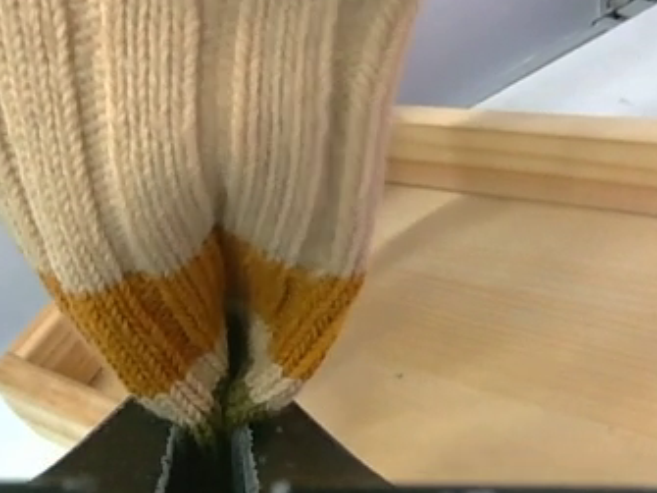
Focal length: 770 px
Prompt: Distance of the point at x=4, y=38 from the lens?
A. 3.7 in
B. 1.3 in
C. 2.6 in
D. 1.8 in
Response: C

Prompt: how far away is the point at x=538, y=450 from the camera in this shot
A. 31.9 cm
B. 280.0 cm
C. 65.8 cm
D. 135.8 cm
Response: A

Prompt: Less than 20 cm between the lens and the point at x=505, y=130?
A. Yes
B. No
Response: B

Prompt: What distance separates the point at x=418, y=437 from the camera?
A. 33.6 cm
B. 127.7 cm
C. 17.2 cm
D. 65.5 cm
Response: A

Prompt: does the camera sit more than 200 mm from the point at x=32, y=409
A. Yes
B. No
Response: A

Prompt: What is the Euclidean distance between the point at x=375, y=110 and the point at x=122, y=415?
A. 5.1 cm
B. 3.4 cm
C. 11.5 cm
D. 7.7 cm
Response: A

